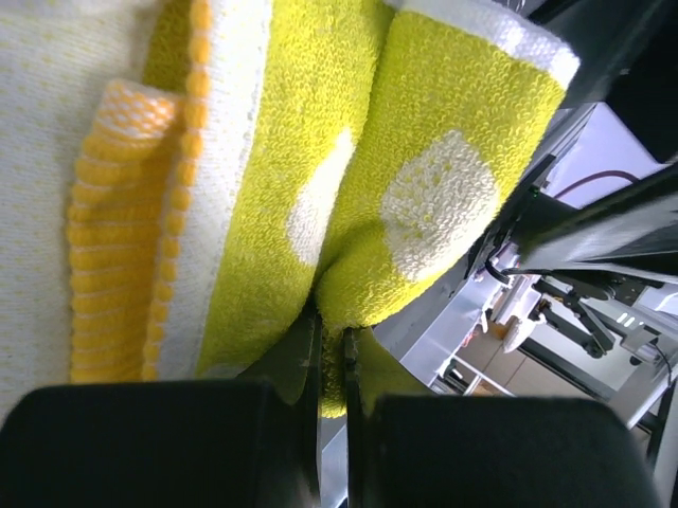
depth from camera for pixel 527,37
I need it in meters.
Its depth is about 0.086 m.
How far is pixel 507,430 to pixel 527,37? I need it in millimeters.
It comes to 85 mm.
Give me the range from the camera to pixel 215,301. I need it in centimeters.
About 9.1 cm.
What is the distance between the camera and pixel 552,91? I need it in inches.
Roughly 3.6 in.
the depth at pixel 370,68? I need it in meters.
It's about 0.095 m away.
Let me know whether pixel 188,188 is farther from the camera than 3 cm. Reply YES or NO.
YES
